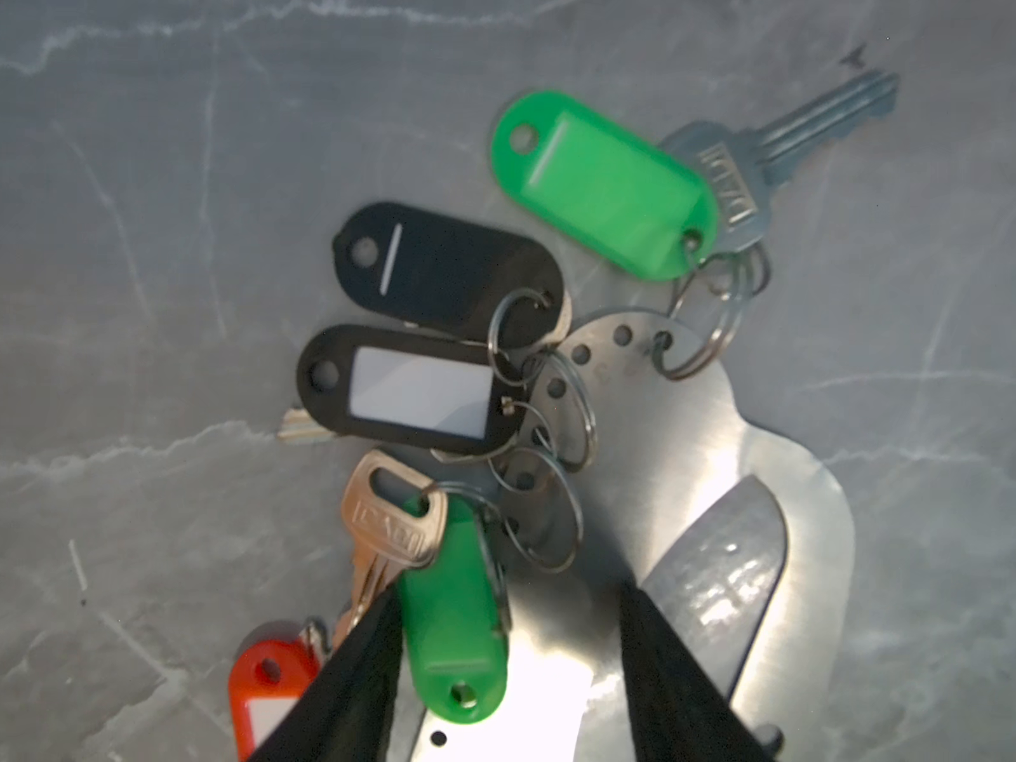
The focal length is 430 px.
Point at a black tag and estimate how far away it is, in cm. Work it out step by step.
Pixel: (424, 268)
Edges: (332, 245), (561, 305)
Size in the image = sqrt((561 - 332)^2 + (305 - 245)^2) = 237 px
Real size ≈ 5.0 cm
Depth = focal length * real size / size in the image = 430 * 5.0 / 237 = 9.1 cm
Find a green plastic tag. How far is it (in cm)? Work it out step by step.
Pixel: (572, 165)
Edges: (499, 122), (710, 250)
Size in the image = sqrt((710 - 499)^2 + (250 - 122)^2) = 247 px
Real size ≈ 5.0 cm
Depth = focal length * real size / size in the image = 430 * 5.0 / 247 = 8.7 cm
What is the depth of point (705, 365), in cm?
9.3
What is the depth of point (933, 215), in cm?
8.9
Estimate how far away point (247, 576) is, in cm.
10.0
